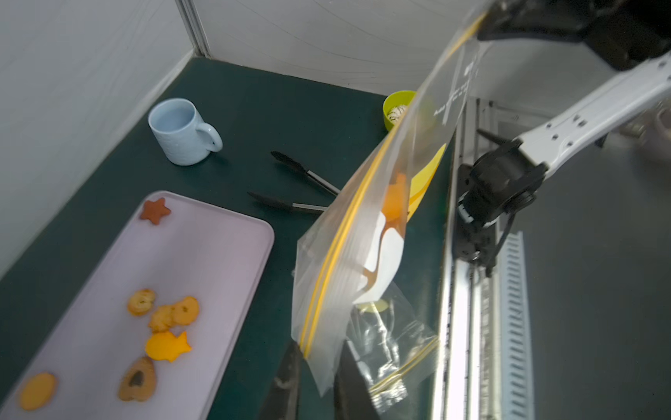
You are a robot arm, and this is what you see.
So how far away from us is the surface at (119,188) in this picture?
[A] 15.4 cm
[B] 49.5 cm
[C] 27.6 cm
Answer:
[B]
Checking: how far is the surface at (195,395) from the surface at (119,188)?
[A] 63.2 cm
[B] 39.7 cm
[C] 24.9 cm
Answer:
[B]
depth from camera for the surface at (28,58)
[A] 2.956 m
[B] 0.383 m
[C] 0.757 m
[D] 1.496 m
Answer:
[B]
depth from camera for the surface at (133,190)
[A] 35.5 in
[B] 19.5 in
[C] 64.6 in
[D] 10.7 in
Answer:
[B]
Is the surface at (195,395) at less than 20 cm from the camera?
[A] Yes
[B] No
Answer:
[B]
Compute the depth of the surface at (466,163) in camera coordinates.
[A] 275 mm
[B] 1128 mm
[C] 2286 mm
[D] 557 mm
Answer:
[D]
